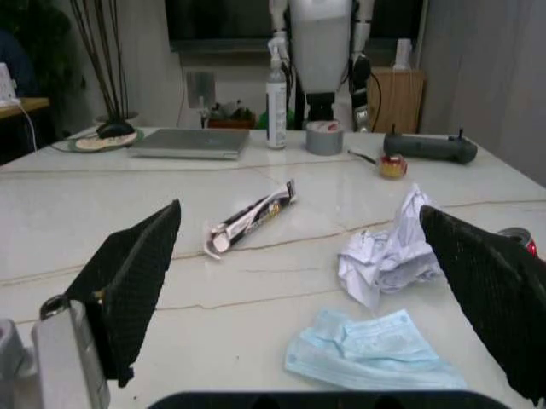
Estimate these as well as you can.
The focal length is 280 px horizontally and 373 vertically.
From this vantage point, how far off is the surface at x=229, y=370 in mm?
=> approx. 272 mm
Is the crumpled tissue near x=386, y=255 at less than 100 mm from the camera? (Y/N)
=> N
For this image, is the camera closer to the surface at x=58, y=288 or not, when compared with the surface at x=148, y=124? (Y/N)
=> Y
dist the crumpled tissue near x=386, y=255 to the surface at x=229, y=370 in mm?
=> approx. 227 mm
